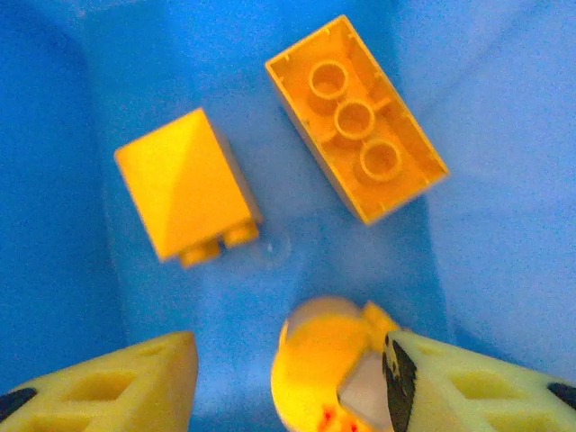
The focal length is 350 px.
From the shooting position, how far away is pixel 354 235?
13.7 centimetres

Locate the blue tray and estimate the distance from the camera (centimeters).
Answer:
(270, 245), 13.9 centimeters

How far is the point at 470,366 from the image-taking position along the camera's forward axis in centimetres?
7.0

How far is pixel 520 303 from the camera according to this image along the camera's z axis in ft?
0.278

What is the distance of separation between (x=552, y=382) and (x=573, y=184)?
0.120 feet

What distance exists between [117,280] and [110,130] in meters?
0.061

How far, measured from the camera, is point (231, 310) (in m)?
0.139

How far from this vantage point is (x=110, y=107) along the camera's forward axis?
5.71 inches

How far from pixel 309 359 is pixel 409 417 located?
36 millimetres

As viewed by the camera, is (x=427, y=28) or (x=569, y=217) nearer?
(x=569, y=217)

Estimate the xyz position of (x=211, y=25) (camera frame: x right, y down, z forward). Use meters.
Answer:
(-0.030, -0.078, 0.143)

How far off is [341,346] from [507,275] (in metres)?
0.049

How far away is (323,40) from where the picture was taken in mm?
118

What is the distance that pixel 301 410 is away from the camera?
0.339ft

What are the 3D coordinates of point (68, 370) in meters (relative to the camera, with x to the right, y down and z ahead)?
(-0.043, 0.031, 0.070)

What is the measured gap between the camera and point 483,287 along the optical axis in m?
0.101

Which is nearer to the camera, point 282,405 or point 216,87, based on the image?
point 282,405
